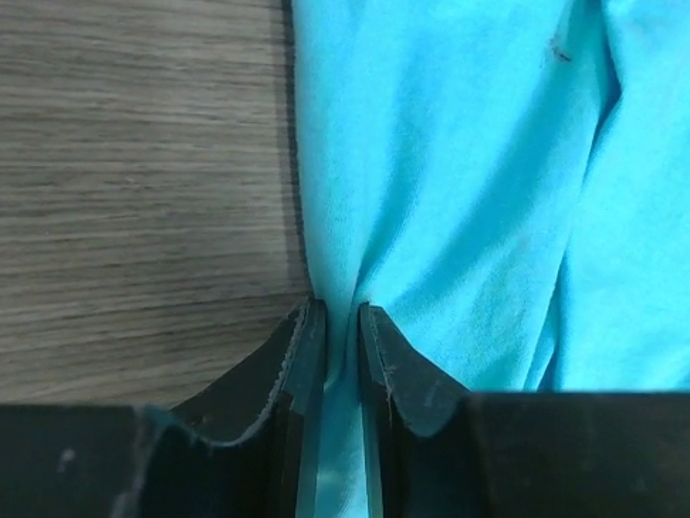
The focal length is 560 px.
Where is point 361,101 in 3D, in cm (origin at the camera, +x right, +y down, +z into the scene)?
(0.4, -4.2, 14.7)

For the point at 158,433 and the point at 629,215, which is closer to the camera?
the point at 158,433

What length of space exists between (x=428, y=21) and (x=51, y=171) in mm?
105

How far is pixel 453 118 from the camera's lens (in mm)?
161

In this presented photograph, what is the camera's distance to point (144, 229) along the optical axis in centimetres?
13.4

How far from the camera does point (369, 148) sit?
0.491 ft

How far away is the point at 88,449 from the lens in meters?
0.03

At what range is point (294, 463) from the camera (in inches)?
3.11

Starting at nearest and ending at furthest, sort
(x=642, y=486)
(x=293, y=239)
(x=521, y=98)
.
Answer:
(x=642, y=486)
(x=293, y=239)
(x=521, y=98)

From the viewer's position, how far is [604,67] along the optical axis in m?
0.18

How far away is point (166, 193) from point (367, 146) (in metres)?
0.05

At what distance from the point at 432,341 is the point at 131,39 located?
112 millimetres

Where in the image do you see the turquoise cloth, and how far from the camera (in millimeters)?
(491, 119), 168 millimeters

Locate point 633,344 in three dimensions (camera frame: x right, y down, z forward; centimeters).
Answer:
(10.6, 3.1, 20.3)

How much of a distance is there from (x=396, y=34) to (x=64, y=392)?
0.12 metres

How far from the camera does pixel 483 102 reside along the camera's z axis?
0.17 metres

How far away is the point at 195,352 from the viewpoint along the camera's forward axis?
14.2cm

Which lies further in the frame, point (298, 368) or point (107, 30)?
point (107, 30)
